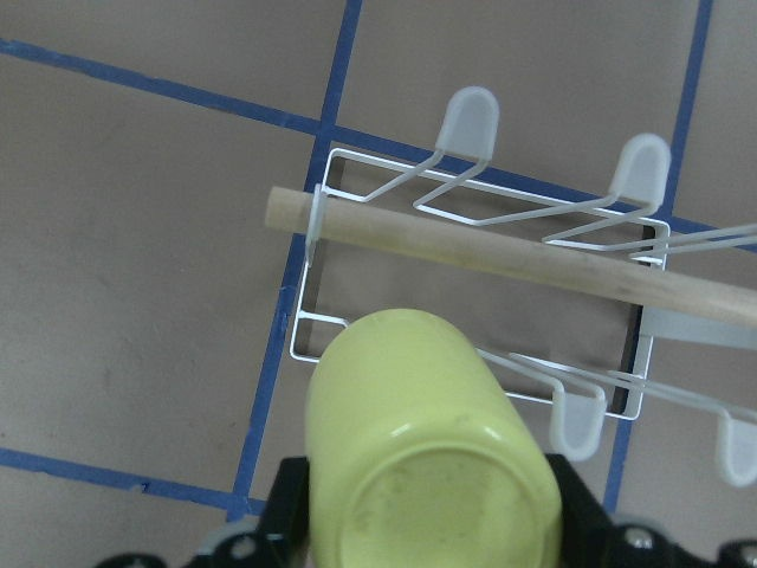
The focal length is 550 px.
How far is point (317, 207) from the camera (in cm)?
17.1
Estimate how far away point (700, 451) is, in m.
0.367
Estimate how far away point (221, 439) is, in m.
0.335
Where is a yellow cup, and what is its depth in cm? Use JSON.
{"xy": [432, 476], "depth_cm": 12.1}
